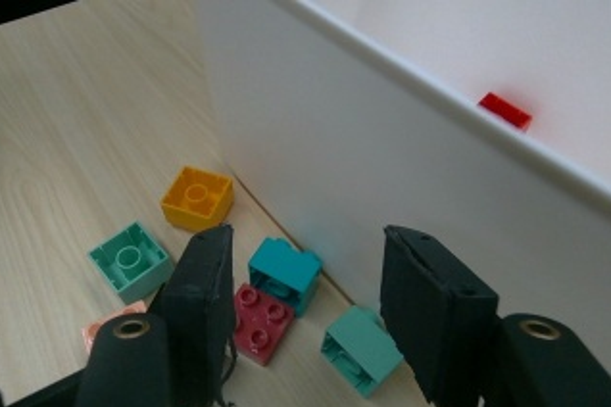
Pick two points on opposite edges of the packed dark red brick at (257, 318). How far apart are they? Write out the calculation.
True size ≈ 3.2 cm
Edge pixels: (240, 351), (270, 296)
Size in pixels = √((270 - 240)² + (351 - 296)²) = 63 px
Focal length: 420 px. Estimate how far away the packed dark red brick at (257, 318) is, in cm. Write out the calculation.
Depth = focal length × true size / size in pixels = 420 × 3.2 / 63 = 21.3 cm
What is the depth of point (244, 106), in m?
0.195
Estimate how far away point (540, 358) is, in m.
0.059
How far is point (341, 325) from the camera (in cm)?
18.7
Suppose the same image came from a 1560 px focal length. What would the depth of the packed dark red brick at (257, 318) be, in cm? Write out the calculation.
Depth = focal length × true size / size in pixels = 1560 × 3.2 / 63 = 79.2 cm
